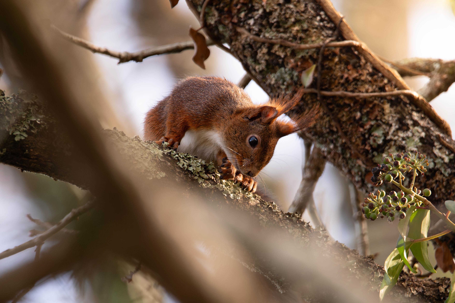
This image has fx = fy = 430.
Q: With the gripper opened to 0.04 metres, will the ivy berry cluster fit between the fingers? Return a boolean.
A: false
